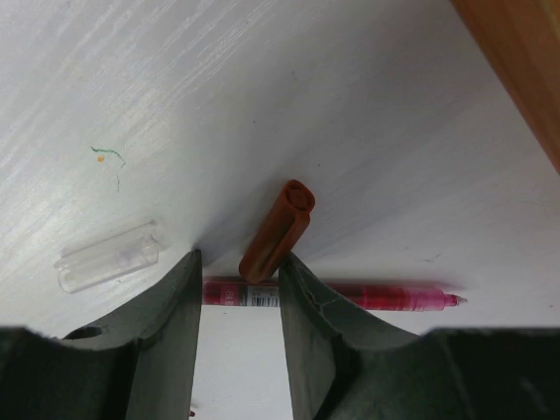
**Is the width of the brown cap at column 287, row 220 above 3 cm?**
no

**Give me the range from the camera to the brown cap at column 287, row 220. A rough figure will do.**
13 cm from the camera.

